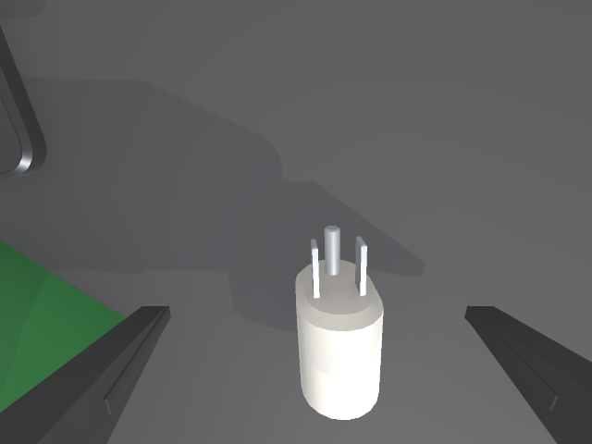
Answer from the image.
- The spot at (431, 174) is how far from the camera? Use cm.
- That's 9.3 centimeters.
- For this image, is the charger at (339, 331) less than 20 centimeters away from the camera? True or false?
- True
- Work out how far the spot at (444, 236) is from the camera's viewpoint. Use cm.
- 10.0 centimeters from the camera.
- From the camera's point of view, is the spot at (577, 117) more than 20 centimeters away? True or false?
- False
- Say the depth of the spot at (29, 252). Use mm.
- Approximately 99 millimeters.
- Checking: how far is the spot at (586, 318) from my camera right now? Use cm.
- 11.2 centimeters.
